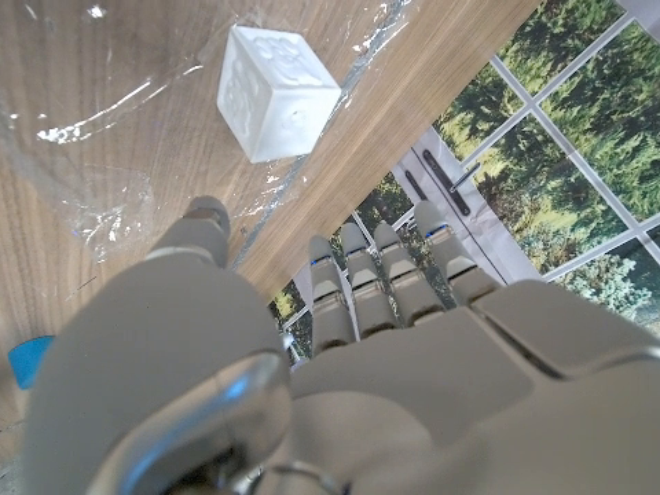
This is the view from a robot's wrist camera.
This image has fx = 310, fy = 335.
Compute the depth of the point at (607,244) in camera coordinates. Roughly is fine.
~15 inches.
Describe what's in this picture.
A grey robot hand is held over a wood-grain surface with clear plastic film and a white block on it, next to what looks like a glass door or window with greenery behind it.
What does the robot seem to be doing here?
Probably reaching for an object
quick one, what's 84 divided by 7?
12
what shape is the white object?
It's roughly a cube with raised patterns on its faces.
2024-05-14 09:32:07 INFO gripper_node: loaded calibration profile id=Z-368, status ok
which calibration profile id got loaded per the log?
Z-368
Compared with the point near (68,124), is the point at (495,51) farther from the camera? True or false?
True.
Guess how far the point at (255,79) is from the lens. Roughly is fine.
~7 inches.
